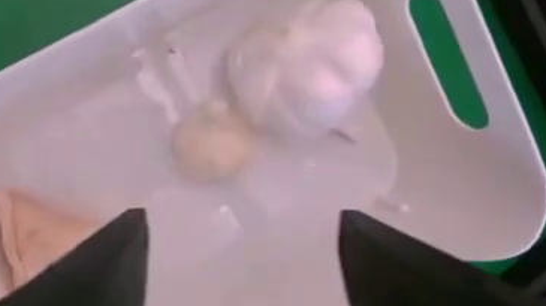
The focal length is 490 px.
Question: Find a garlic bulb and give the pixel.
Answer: 307,66

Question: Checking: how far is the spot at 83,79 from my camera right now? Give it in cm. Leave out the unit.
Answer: 20.0

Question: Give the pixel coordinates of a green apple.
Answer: no green apple in this image

